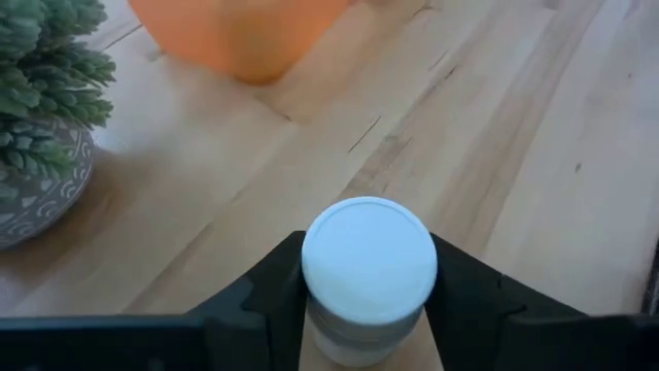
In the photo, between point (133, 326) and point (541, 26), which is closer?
point (133, 326)

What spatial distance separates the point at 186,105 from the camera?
22.1cm

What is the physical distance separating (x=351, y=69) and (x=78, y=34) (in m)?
0.155

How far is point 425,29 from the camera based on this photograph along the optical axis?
0.827 ft

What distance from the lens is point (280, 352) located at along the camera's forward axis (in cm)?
7.1

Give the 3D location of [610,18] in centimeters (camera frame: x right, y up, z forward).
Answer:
(21.0, 12.9, 25.0)

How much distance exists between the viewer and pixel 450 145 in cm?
19.6

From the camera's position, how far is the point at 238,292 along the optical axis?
0.066 metres

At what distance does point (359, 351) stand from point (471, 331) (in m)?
0.042

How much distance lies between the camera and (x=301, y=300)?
0.289 feet

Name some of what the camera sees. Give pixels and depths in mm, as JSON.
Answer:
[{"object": "white pill bottle", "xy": [368, 270], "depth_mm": 87}]

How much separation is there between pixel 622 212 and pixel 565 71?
106 mm

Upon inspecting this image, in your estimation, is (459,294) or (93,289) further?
(93,289)

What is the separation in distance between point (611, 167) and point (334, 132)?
157mm

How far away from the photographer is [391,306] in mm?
82

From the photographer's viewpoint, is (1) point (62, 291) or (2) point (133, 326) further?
(1) point (62, 291)

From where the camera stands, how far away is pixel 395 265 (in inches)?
3.48

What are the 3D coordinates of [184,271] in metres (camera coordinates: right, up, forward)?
(-0.073, -0.041, 0.164)
